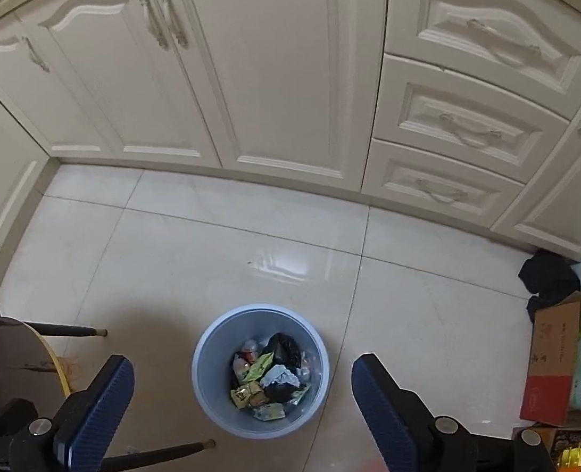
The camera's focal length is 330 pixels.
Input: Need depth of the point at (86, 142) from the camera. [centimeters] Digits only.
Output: 94.6
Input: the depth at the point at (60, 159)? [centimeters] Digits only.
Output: 111.1
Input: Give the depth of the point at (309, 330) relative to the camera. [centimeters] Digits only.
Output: 56.1
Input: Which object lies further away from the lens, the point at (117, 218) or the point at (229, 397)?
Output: point at (117, 218)
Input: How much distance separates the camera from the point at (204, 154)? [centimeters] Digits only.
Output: 90.5
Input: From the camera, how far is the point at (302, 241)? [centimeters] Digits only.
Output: 91.7
